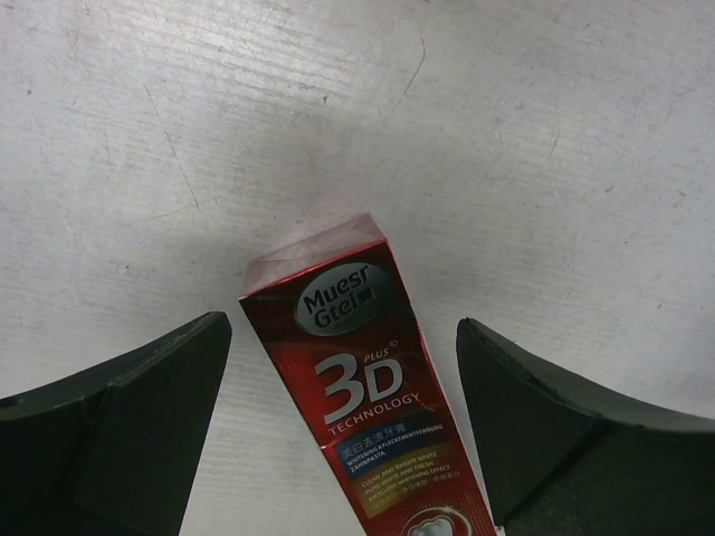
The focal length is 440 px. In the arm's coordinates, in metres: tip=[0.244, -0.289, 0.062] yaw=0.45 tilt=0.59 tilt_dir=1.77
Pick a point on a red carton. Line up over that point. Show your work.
Red carton: pixel (326, 302)
Where the gripper would land: (337, 313)
Error right in the image ~ -0.005 m
Error up in the image ~ 0.004 m
Image right, in the arm's axes = (cos(yaw), sin(yaw)) = (cos(0.45), sin(0.45)) = (0.900, 0.435)
Image up, in the arm's axes = (-sin(yaw), cos(yaw)) = (-0.435, 0.900)
Move = error right * image right + error up * image up = -0.005 * (0.900, 0.435) + 0.004 * (-0.435, 0.900) = (-0.006, 0.001) m
New position = tip + move = (0.244, -0.289) + (-0.006, 0.001) = (0.238, -0.288) m
Length of the move = sqrt((-0.006)**2 + 0.001**2) = 0.006 m
Lined up before the move (within 0.02 m)? 0.006 < 0.02, so yes
